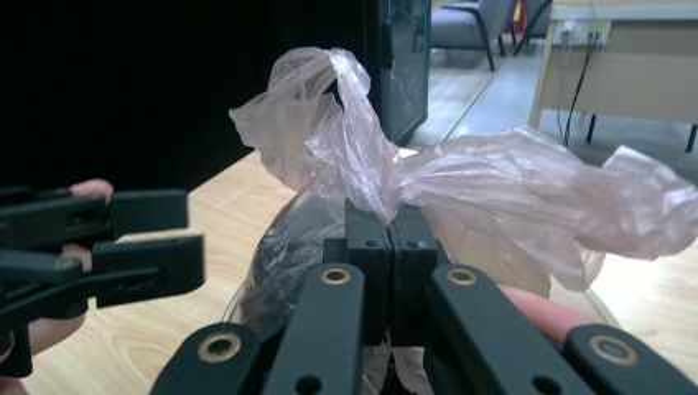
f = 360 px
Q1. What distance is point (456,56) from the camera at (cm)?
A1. 346.7 centimeters

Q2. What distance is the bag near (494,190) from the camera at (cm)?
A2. 11.2 centimeters

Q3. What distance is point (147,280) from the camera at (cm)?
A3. 13.6 centimeters

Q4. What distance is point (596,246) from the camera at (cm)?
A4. 11.1 centimeters

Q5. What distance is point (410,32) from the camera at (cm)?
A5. 177.1 centimeters

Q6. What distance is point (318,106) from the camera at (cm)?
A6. 14.0 centimeters

